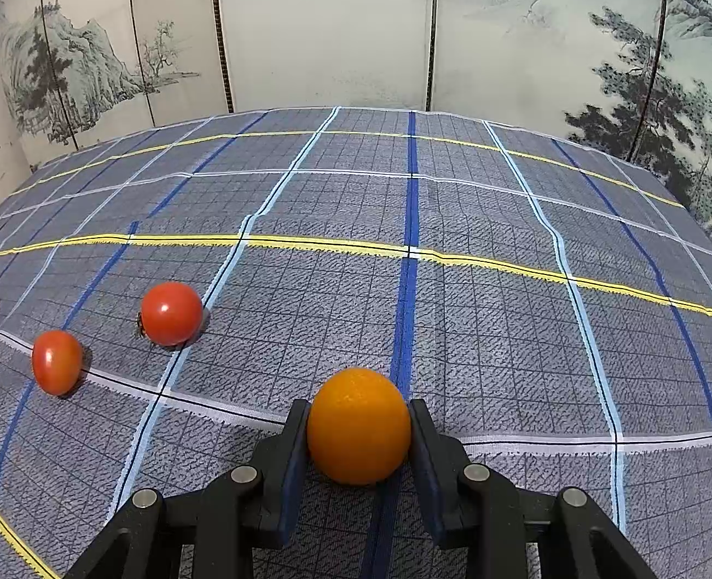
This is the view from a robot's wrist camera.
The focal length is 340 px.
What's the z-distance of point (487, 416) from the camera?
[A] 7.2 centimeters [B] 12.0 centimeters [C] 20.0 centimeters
B
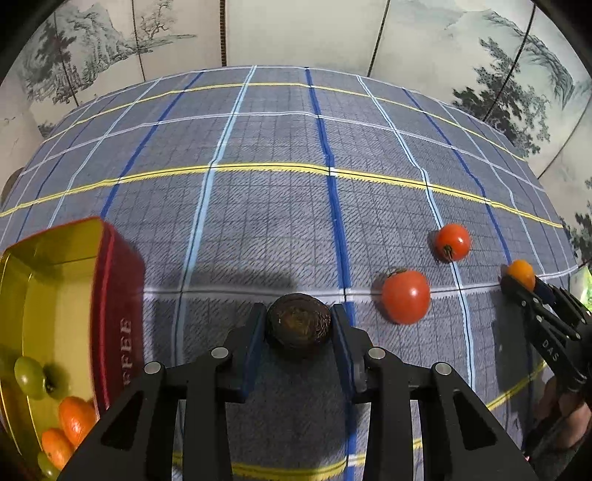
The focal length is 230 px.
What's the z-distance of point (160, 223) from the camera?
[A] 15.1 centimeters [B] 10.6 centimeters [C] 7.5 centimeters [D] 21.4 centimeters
A
